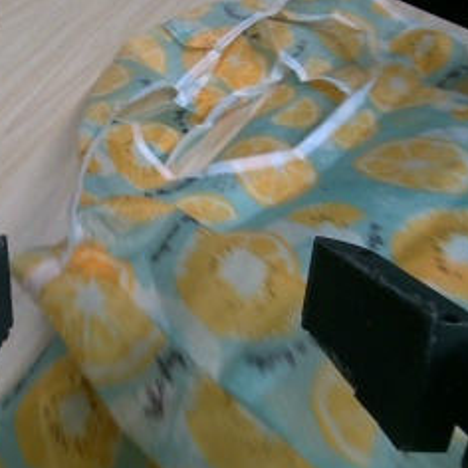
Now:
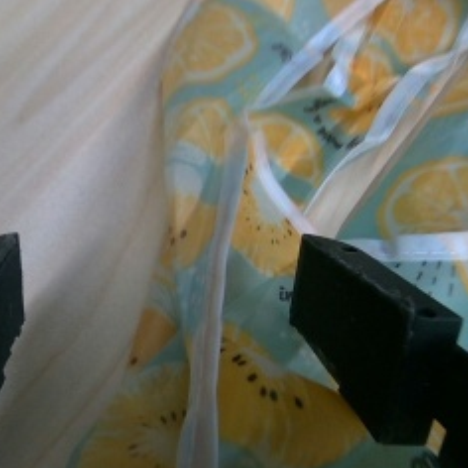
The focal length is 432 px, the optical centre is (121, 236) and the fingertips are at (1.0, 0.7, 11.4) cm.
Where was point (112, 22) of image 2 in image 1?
[59, 81]
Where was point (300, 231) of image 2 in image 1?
[162, 172]
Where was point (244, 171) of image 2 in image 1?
[127, 141]
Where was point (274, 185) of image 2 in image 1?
[147, 150]
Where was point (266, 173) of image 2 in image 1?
[142, 145]
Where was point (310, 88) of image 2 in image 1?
[164, 101]
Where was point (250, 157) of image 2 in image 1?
[131, 135]
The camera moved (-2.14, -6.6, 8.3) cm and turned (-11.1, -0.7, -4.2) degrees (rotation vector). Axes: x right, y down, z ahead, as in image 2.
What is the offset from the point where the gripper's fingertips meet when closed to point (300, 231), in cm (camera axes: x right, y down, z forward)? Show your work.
Match in image 1: (162, 172)
Lens distortion: small
With the camera's turn undone = (162, 172) rotated by (11.1, 0.7, 4.2) degrees = (177, 86)
Disparity in y = 86 − 231 = -145 px
Pixels from centre = 86 − 236 = -150 px
Depth = (focal length × move down − pixels from centre × move ahead) / disparity = (432 × (-6.6) − (-150) × 8.3) / (-145) = (-2851.2 − (-1245)) / (-145) = -1606.2 / (-145) = 11.1 cm
Right of the camera = (x − centre x) × depth / focal length = (300 − 121) × 11.1 / 432 = 4.6 cm
Down from the camera = (y − centre y) × depth / focal length = (231 − 236) × 11.1 / 432 = -0.1 cm
From the fingertips = (right, down, depth) − fingertips = (4.6, -0.1, 11.1) − (1.0, 0.7, 11.4) = (3.6, -0.8, -0.3) cm
Between the fingers? maybe
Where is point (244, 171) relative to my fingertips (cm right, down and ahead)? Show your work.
Match in image 1: (127, 141)
Lens distortion: small
With the camera's turn undone = (127, 141) rotated by (11.1, 0.7, 4.2) degrees = (143, 49)
Disparity in y = 49 − 171 = -122 px
Pixels from centre = 49 − 236 = -187 px
Depth = (focal length × move down − pixels from centre × move ahead) / disparity = (432 × (-6.6) − (-187) × 8.3) / (-122) = (-2851.2 − (-1552.1)) / (-122) = -1299.1 / (-122) = 10.6 cm
Right of the camera = (x − centre x) × depth / focal length = (244 − 121) × 10.6 / 432 = 3.0 cm
Down from the camera = (y − centre y) × depth / focal length = (171 − 236) × 10.6 / 432 = -1.6 cm
From the fingertips = (right, down, depth) − fingertips = (3.0, -1.6, 10.6) − (1.0, 0.7, 11.4) = (2.0, -2.3, -0.8) cm
Between the fingers? no
